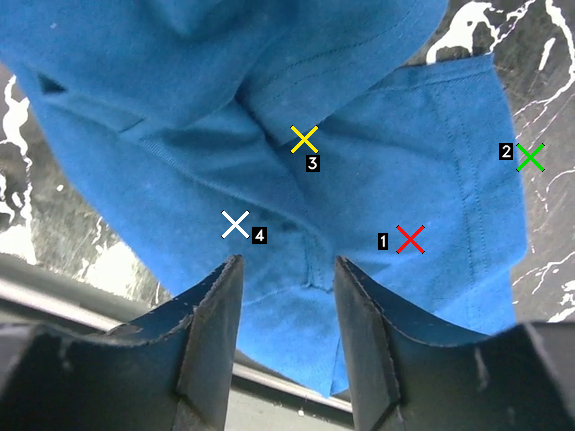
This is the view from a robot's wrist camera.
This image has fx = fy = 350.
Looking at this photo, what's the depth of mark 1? 174 millimeters
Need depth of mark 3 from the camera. 148 millimeters
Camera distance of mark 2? 158 millimeters
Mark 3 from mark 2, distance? 104 millimeters
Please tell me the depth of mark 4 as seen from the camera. 150 millimeters
